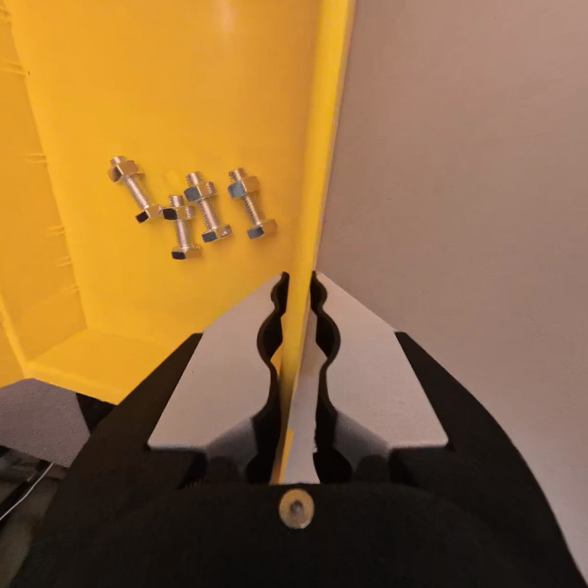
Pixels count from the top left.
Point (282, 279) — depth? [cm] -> 12.5 cm, roughly.
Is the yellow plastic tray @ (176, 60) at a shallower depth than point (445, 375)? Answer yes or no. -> No.
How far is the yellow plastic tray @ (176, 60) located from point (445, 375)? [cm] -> The distance is about 19.4 cm.
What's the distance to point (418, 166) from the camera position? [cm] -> 14.7 cm from the camera.
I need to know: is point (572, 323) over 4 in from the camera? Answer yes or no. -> Yes.
